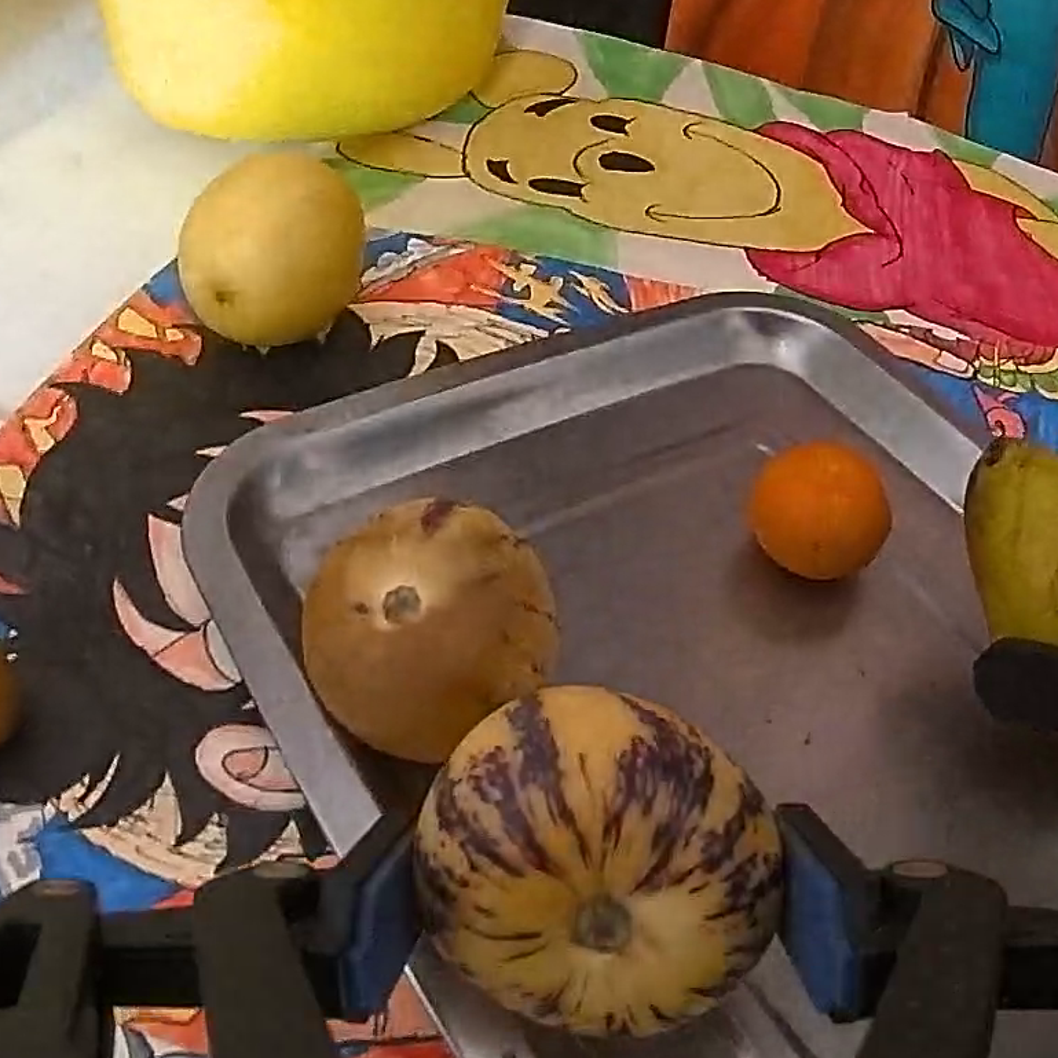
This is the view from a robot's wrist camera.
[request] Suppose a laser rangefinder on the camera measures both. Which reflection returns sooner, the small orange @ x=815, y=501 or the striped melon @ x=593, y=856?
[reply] The striped melon.
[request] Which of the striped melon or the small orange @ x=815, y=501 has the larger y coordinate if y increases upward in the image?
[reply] The small orange.
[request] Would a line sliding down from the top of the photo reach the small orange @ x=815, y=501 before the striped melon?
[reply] Yes.
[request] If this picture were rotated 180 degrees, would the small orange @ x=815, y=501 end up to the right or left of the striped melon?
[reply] Left.
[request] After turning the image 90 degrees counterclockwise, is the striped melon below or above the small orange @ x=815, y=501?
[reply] Below.
